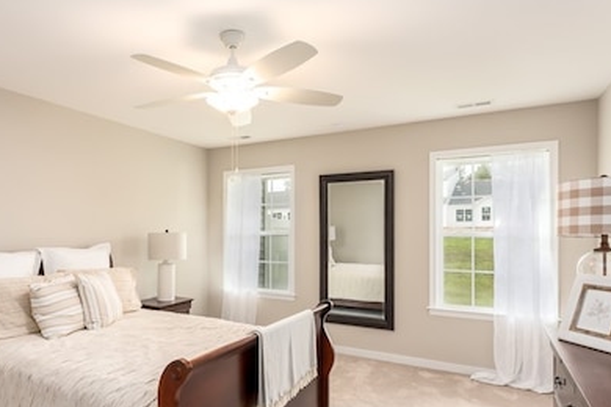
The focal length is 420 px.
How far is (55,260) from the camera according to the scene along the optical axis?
10.1 ft

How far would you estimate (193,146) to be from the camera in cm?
544

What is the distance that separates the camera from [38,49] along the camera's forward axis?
98.2 inches

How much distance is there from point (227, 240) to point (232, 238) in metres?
0.07

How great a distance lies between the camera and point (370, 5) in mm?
2332

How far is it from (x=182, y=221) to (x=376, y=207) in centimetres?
232

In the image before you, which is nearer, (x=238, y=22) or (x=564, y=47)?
(x=238, y=22)

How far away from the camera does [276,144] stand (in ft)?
17.6

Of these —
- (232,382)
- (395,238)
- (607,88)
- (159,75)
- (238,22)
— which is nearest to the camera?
(232,382)

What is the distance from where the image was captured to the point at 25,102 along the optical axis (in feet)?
10.7

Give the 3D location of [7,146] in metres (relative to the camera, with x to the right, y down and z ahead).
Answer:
(-2.41, -0.47, 3.10)

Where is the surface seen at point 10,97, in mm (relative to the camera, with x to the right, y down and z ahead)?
(-2390, -862, 3145)

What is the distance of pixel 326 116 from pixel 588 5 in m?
2.20

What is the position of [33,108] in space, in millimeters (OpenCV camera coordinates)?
(-2309, -809, 3324)

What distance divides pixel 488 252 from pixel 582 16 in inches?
94.5

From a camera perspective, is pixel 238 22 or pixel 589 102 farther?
pixel 589 102

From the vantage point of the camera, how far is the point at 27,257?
9.50ft

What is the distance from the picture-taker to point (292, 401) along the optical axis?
259 cm

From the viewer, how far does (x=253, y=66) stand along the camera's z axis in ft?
7.06

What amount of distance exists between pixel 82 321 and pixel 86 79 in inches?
70.0

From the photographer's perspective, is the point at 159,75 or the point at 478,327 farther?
the point at 478,327

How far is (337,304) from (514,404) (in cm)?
191

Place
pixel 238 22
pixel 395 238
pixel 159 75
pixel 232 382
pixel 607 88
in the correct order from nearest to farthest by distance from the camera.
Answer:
1. pixel 232 382
2. pixel 238 22
3. pixel 159 75
4. pixel 607 88
5. pixel 395 238
